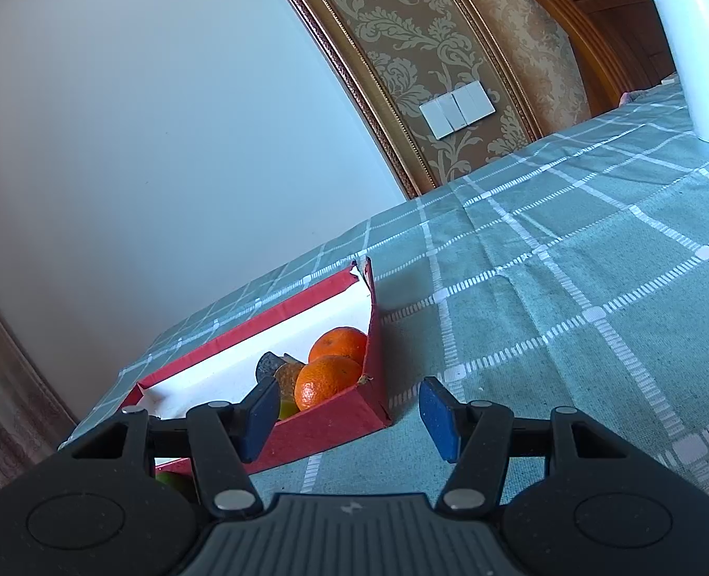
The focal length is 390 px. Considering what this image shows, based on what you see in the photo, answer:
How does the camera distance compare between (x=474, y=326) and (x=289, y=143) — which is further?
(x=289, y=143)

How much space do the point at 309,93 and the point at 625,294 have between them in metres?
0.837

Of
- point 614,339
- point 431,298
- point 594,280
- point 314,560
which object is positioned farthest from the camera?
point 431,298

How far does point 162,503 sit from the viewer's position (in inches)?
1.98

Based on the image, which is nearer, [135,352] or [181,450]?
[181,450]

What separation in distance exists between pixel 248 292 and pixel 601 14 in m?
1.199

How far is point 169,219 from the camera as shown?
34.96 inches

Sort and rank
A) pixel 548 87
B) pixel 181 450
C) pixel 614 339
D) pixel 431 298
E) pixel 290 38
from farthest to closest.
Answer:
pixel 548 87, pixel 290 38, pixel 431 298, pixel 614 339, pixel 181 450

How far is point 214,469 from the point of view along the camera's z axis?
0.063 meters

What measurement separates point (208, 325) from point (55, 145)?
757 mm

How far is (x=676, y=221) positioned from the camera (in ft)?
0.678

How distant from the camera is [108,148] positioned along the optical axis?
819mm

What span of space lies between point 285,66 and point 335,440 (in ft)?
2.845

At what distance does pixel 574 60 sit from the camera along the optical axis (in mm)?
864

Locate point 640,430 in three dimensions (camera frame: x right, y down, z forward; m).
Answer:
(0.114, 0.056, 0.118)

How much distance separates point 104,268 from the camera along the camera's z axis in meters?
0.898

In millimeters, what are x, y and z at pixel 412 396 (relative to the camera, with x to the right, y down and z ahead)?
(34, 63, 220)

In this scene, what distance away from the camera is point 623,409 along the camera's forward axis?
0.131m

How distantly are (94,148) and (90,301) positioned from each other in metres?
0.421

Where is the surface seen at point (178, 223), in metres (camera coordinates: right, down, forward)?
(-0.435, -0.160, 0.893)

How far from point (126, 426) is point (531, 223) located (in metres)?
0.354

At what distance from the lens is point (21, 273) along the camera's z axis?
2.795 ft

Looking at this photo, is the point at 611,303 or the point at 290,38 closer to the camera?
the point at 611,303
